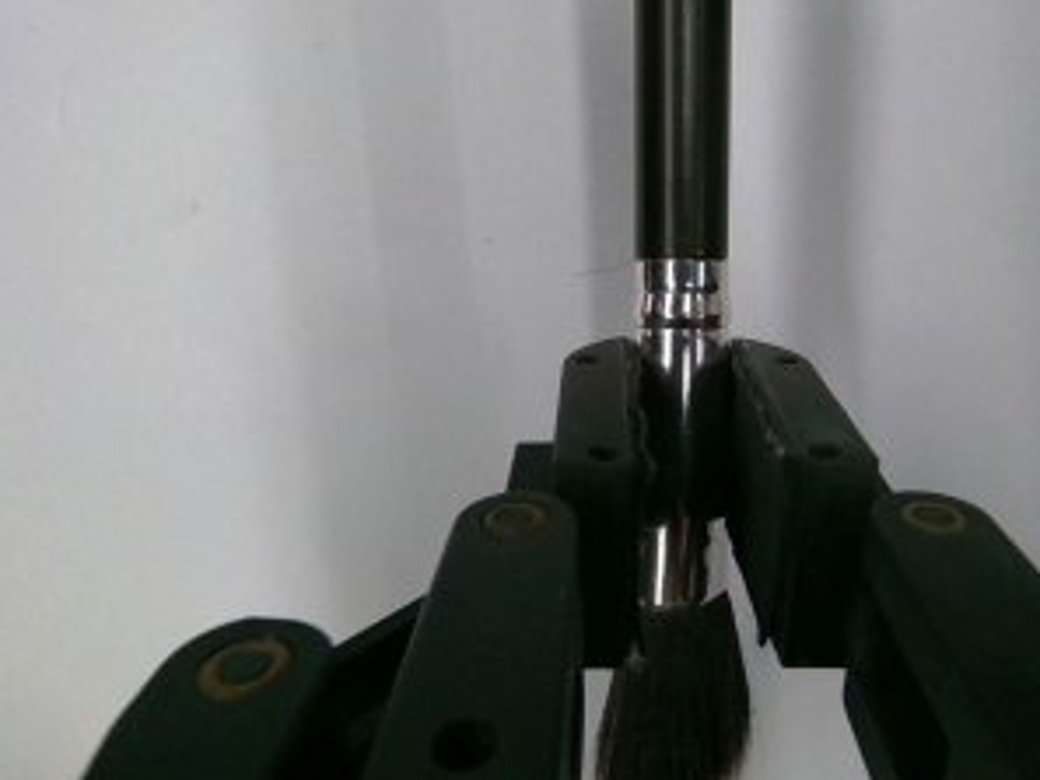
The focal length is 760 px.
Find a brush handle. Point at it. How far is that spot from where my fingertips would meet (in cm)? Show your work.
Where the fingertips would meet: at (698, 419), depth ≈ 11.2 cm
Brush handle: at (674, 169), depth ≈ 8.6 cm
Ahead = object depth - fingertip depth = 8.6 - 11.2 = -2.6 cm
Right of the fingertips ≈ -0.5 cm
Down from the fingertips ≈ -2.9 cm
Distance = sqrt(ahead^2 + right^2 + down^2) = sqrt((-2.6)^2 + (-0.5)^2 + (-2.9)^2) = 3.9 cm
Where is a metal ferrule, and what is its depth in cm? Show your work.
Position in the image: (684, 292)
Opposite edges: (684, 260), (684, 603)
Apparent size = 603 - 260 = 343 px
Physical size ≈ 4.0 cm
Depth = focal length * physical size / apparent size = 760 * 4.0 / 343 = 8.9 cm
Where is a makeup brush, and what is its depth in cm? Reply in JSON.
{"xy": [674, 725], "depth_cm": 8.8}
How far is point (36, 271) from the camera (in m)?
0.161
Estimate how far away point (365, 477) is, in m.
0.156
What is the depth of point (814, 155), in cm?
13.8
